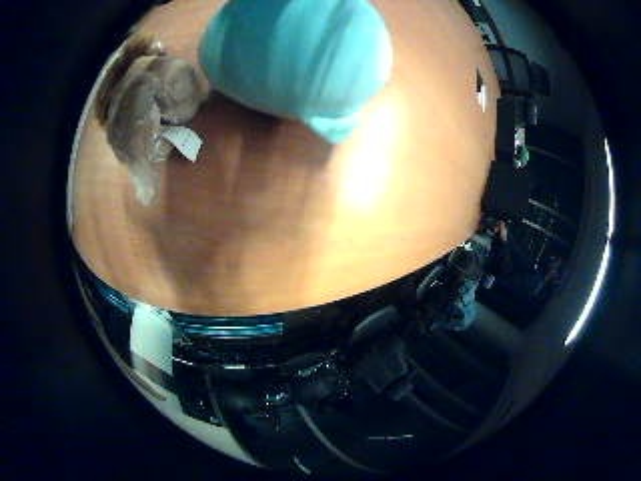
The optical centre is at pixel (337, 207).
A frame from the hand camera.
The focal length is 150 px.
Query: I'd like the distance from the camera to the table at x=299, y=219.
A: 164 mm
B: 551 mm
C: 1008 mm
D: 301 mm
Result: A
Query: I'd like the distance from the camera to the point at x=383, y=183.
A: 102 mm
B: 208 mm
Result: B
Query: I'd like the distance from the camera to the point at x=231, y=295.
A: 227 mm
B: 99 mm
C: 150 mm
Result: C
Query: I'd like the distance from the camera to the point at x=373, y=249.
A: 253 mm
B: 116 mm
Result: A
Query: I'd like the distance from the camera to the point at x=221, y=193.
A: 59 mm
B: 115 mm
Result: B
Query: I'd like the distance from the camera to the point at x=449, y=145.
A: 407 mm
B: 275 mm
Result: B
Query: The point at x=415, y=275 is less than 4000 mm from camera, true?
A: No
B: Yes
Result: B
